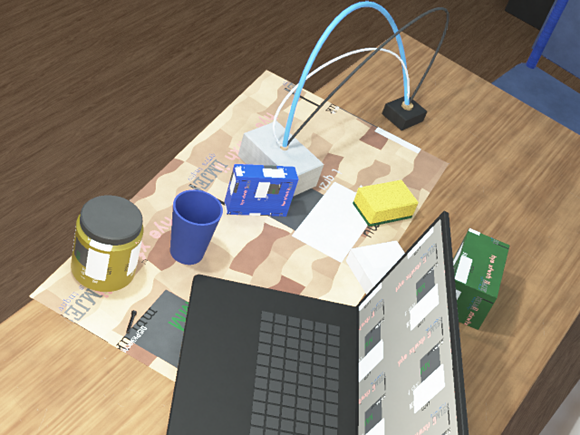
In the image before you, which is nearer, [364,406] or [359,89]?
[364,406]

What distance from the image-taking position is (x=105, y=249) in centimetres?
128.9

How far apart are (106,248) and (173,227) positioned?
126 mm

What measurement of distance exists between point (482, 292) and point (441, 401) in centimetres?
34.4

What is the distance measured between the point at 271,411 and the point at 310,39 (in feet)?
8.06

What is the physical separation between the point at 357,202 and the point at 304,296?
0.23 metres

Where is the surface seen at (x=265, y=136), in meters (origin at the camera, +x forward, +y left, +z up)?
(1.589, 0.038, 0.129)

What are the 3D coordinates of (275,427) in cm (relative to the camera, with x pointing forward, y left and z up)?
(124.9, 1.9, -26.1)

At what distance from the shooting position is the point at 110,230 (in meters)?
1.29

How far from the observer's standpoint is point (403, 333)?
1.26 metres

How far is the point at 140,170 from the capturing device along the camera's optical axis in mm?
2864

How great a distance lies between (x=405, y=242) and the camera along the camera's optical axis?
1.57 meters

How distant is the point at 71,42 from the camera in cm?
321.1

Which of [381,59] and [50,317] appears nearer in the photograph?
[50,317]

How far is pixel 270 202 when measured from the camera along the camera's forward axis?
59.63 inches

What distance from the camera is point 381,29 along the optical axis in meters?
3.72

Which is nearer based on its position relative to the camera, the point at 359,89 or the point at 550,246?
the point at 550,246
